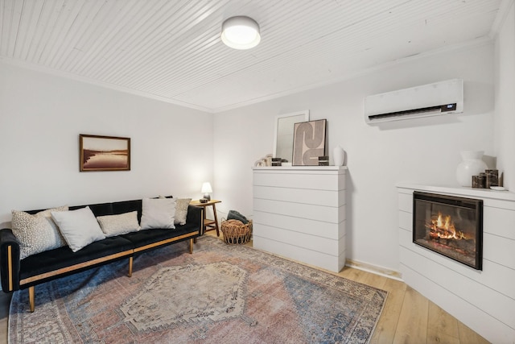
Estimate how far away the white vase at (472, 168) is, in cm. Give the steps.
Endpoints: (469, 150), (469, 186)
Physical size: about 33.3 cm
Size in pixels = 186 - 150 = 36 px
Focal length: about 220 px
Depth = focal length * physical size / size in pixels = 220 * 33.3 / 36 = 203.5 cm
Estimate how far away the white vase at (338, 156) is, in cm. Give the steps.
Endpoints: (339, 145), (339, 166)
Physical size: about 27.8 cm
Size in pixels = 166 - 145 = 21 px
Depth = focal length * physical size / size in pixels = 220 * 27.8 / 21 = 291.2 cm
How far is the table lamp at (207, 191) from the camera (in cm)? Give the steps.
Endpoints: (208, 181), (208, 200)
Physical size: about 37.7 cm
Size in pixels = 200 - 181 = 19 px
Depth = focal length * physical size / size in pixels = 220 * 37.7 / 19 = 436.5 cm
